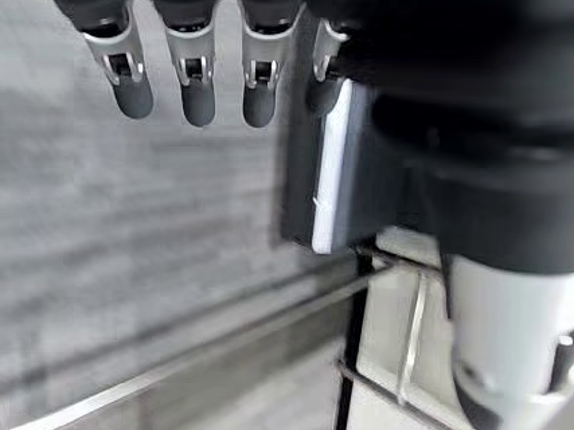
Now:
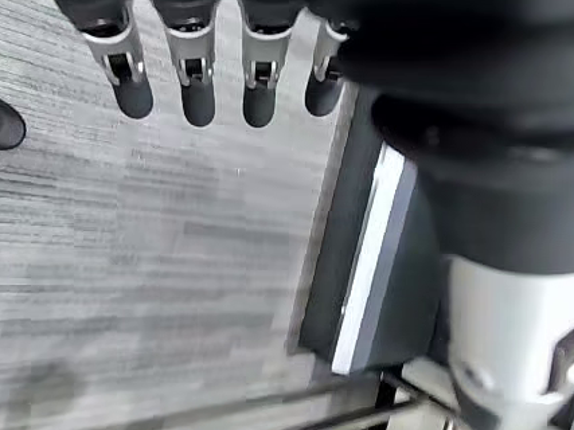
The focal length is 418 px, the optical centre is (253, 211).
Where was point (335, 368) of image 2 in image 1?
[317, 251]
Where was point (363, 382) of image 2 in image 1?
[343, 257]
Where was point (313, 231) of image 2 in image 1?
[278, 126]
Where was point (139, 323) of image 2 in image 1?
[126, 244]
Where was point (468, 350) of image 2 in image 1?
on the gripper
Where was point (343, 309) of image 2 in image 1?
[315, 200]
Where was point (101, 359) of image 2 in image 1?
[97, 281]
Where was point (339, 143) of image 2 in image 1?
hidden
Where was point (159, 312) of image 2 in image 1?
[142, 230]
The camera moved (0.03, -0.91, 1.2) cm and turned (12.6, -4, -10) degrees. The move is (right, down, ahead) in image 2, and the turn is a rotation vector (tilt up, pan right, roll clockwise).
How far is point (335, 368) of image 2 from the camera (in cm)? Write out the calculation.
Same point in image 1: (317, 251)
Lens distortion: small
Corrected for the turn = (317, 251) rotated by (-12.6, 4, 10) degrees = (334, 362)
Disparity in y = 362 - 368 = -6 px, too small to triangulate
Depth by eye ~ 78.5 cm
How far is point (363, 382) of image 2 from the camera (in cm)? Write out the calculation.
Same point in image 1: (343, 257)
Lens distortion: small
Corrected for the turn = (343, 257) rotated by (-12.6, 4, 10) degrees = (361, 374)
Disparity in y = 374 - 382 = -8 px, too small to triangulate
Depth by eye ~ 108.5 cm
